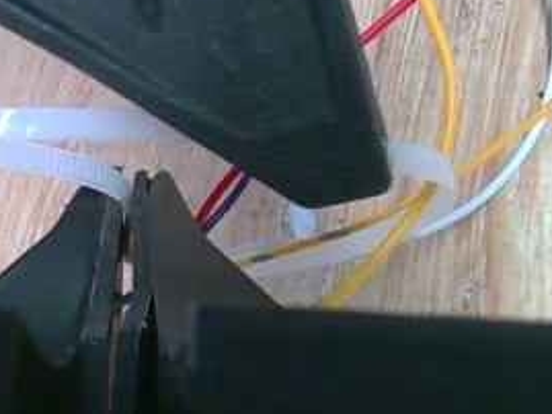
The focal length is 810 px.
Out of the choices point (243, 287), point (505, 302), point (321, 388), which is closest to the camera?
point (321, 388)

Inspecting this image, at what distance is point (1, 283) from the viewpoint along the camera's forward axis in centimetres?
8.9

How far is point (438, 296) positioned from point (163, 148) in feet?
0.28

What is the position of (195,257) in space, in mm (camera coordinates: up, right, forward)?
(-6, -10, 100)

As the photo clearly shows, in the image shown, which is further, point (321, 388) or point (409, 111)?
point (409, 111)

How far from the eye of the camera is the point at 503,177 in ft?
0.57

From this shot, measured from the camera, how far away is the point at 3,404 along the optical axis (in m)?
0.04

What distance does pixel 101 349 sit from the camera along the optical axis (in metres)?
0.07

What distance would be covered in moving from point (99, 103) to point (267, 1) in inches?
5.95

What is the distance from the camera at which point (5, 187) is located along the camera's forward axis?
25.7 centimetres

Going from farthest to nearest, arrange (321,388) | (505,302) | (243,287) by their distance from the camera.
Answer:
(505,302) → (243,287) → (321,388)

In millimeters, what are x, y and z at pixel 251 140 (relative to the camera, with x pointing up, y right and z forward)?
(9, -3, 105)

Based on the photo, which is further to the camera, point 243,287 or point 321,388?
point 243,287

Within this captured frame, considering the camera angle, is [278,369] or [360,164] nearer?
[278,369]

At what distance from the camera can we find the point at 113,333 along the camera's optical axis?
0.08 metres

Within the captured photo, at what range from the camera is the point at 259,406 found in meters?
0.03

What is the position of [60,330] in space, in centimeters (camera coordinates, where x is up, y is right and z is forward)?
(-1.1, -2.0, 7.2)

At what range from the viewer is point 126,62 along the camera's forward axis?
0.10 m

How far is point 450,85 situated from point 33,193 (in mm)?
135

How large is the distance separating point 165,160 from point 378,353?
191 millimetres

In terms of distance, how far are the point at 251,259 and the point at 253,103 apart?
0.336 ft

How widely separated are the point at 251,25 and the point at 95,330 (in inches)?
1.77

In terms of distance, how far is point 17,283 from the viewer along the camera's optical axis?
8.8 cm
